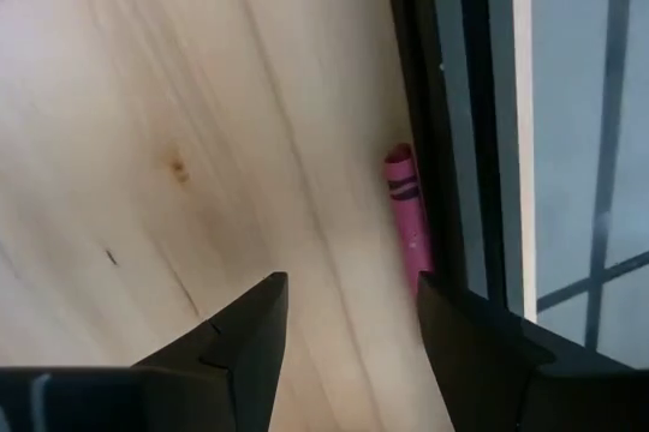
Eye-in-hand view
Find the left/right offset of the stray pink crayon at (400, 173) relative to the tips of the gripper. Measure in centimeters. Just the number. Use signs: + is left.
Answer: -1.1
